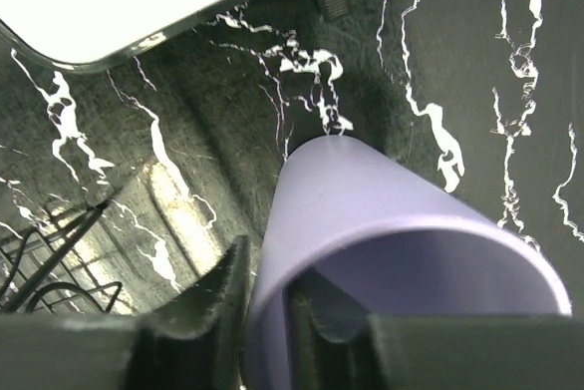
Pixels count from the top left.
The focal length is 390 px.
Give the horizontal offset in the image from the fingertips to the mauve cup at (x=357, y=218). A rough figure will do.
0.02 m to the right
